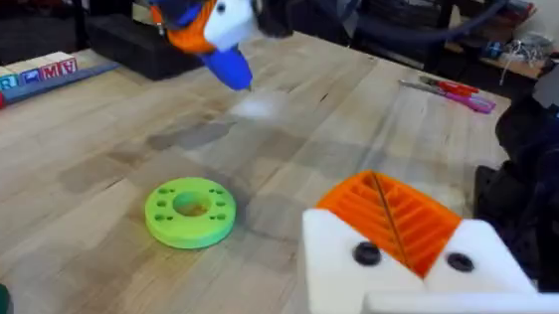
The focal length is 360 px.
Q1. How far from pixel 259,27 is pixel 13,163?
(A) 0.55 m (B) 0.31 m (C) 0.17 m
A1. (B)

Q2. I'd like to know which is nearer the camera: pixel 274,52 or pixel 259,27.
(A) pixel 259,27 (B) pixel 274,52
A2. (A)

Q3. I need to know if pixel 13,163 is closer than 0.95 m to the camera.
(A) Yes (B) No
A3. (A)

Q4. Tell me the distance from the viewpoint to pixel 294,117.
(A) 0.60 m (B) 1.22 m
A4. (A)

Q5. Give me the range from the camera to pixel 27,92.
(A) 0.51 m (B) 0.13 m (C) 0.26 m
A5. (A)

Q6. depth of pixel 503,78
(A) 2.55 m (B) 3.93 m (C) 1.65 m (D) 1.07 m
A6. (C)

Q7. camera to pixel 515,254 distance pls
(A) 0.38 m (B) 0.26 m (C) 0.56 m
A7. (A)

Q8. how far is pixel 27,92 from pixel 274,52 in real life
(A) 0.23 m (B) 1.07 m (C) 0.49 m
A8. (C)

